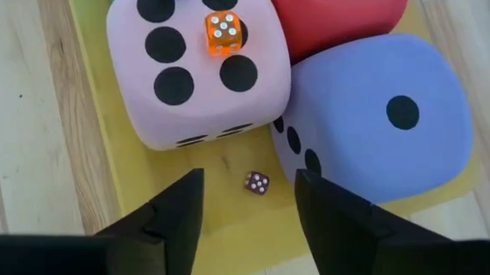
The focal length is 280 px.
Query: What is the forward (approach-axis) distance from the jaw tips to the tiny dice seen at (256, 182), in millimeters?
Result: 78
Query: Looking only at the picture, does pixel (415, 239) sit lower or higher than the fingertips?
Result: lower
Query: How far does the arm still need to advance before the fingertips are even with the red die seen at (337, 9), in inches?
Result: 2.1
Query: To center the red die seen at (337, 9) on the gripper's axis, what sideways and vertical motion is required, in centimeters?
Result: right by 4.4, up by 6.4
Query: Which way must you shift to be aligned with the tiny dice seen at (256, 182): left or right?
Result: right
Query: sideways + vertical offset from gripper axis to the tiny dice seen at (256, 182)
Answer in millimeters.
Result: right by 11, down by 47
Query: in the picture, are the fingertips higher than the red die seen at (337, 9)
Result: no
